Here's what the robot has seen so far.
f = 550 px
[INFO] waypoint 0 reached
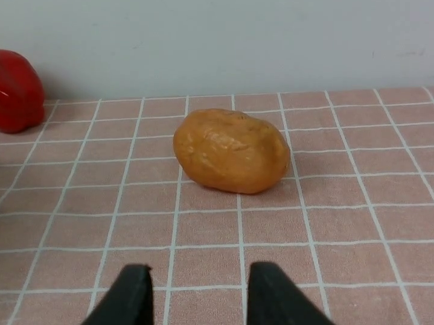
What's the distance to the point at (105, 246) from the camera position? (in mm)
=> approx. 378 mm
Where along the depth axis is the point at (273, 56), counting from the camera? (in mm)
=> approx. 562 mm
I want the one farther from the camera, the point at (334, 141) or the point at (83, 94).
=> the point at (83, 94)
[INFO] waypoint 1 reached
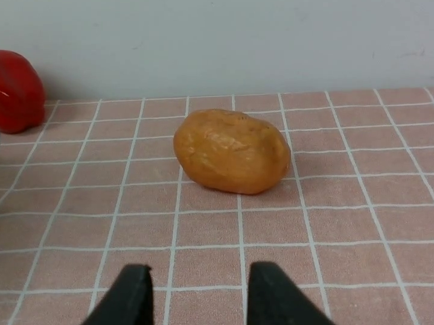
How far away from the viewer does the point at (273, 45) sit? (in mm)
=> approx. 555 mm
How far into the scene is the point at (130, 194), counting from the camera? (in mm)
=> approx. 429 mm
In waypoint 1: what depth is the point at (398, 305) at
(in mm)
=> approx. 325 mm
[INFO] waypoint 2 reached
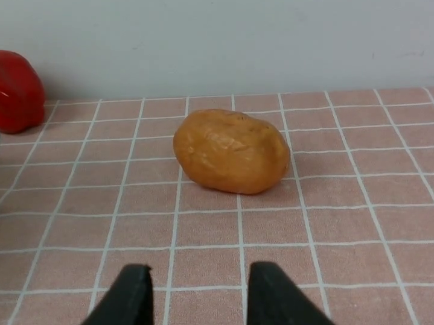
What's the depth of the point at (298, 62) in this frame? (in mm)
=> approx. 566 mm
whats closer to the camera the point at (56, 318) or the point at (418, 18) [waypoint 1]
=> the point at (56, 318)
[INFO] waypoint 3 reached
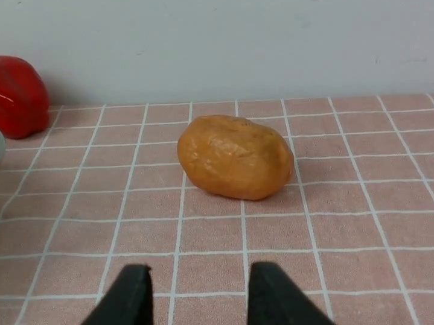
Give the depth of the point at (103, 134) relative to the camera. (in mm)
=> approx. 523 mm
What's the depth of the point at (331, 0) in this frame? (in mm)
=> approx. 525 mm
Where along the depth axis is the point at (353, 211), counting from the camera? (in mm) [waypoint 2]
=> approx. 398 mm
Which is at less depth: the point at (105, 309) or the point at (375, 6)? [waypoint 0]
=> the point at (105, 309)
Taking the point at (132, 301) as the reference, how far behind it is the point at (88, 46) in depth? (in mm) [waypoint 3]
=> approx. 463 mm
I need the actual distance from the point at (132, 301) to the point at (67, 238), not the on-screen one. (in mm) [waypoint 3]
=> approx. 314 mm
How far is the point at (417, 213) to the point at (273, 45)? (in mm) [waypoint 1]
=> approx. 237 mm
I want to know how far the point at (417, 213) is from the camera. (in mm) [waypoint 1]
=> approx. 393 mm
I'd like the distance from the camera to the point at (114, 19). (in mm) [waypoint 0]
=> approx. 540 mm
